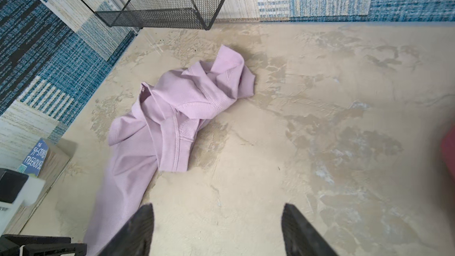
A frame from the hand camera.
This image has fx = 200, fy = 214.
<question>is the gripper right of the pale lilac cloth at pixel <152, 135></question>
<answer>Yes.</answer>
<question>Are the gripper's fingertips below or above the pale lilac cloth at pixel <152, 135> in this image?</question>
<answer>The gripper's fingertips appear below the pale lilac cloth at pixel <152, 135> in the image.</answer>
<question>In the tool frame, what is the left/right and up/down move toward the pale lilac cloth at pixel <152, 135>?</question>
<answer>You'd move 104 mm left and 106 mm down.</answer>
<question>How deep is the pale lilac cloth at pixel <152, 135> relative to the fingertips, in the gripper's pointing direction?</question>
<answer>That'd be 215 mm.</answer>
